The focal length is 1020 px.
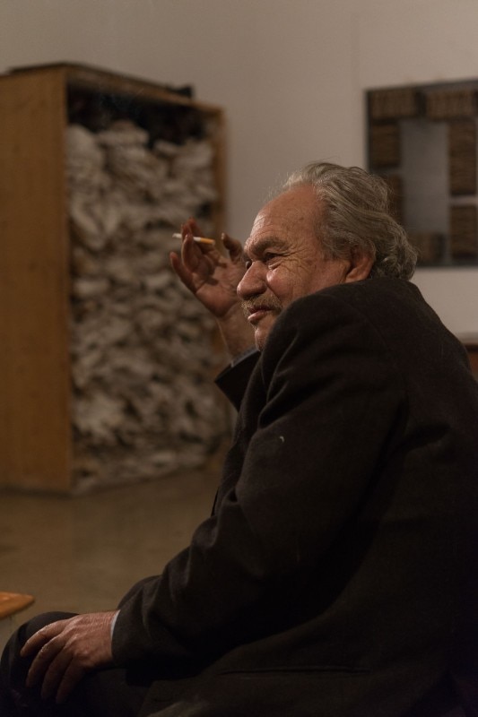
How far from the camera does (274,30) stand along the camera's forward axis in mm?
5504

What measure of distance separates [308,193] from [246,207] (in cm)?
440

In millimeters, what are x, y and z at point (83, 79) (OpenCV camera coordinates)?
(-765, -1377, 5051)

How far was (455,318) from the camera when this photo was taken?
521cm

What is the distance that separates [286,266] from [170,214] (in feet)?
13.5

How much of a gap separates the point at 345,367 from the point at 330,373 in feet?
0.07

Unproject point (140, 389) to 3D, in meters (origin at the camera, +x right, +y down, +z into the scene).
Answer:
(-0.53, 0.17, 5.53)

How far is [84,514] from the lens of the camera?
4.60 m

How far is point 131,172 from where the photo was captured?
17.5 ft

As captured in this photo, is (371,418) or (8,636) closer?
(371,418)

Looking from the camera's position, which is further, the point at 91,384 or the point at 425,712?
the point at 91,384

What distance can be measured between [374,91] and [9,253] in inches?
81.3

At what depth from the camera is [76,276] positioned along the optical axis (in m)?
5.10

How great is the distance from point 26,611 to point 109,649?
6.43ft

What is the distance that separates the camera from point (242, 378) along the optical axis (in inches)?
78.5

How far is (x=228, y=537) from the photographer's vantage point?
124 centimetres

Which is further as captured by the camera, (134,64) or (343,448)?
(134,64)

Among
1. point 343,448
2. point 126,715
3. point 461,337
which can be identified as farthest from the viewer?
point 461,337

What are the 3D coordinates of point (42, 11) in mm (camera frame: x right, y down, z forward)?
(-1067, -1888, 5566)

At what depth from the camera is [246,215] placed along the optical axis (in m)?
5.91

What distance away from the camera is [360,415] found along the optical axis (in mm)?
1223

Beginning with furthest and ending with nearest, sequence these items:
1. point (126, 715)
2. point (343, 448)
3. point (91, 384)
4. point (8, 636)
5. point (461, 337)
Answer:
1. point (91, 384)
2. point (461, 337)
3. point (8, 636)
4. point (126, 715)
5. point (343, 448)

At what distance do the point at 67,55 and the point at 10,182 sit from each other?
1063 mm
